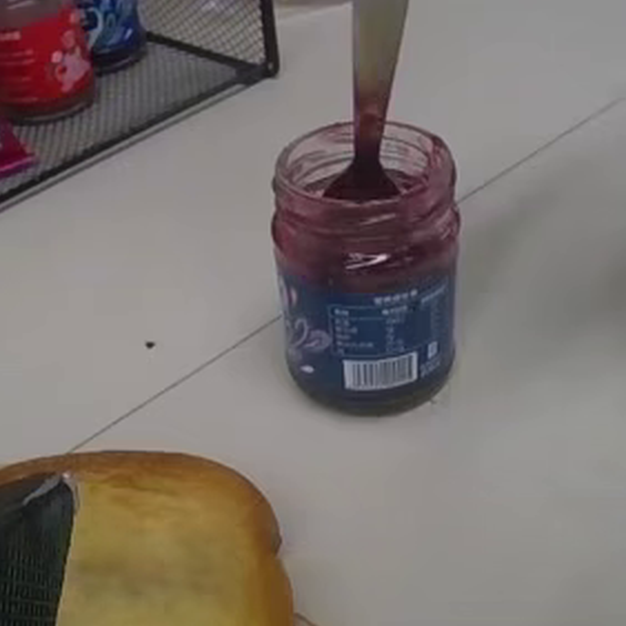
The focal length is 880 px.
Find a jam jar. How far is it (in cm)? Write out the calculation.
Pixel: (367, 267)
Opposite edges: (276, 268), (456, 268)
Apparent size = 456 - 276 = 180 px
Physical size ≈ 5.3 cm
Distance from the camera = focal length · physical size / apparent size = 880 · 5.3 / 180 = 25.9 cm
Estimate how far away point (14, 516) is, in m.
0.085
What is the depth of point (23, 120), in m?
0.460
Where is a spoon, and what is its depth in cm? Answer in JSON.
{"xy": [371, 85], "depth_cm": 24.8}
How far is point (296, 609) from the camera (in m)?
0.237
